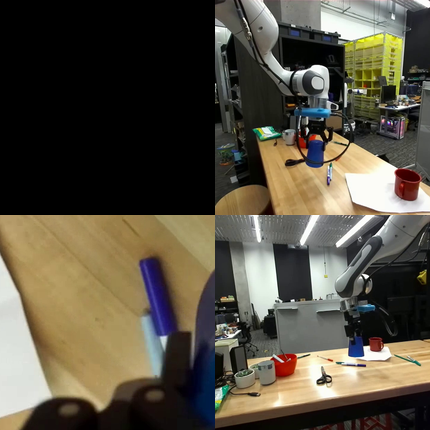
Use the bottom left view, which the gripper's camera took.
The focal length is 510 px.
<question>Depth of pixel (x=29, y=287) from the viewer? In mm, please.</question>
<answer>317</answer>
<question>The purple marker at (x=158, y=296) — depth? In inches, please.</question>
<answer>11.5</answer>
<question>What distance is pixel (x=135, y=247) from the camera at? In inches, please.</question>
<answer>11.8</answer>
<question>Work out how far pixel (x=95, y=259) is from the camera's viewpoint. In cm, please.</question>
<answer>30.5</answer>
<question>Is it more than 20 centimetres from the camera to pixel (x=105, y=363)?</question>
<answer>yes</answer>
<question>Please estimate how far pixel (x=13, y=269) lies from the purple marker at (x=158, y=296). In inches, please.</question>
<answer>3.5</answer>
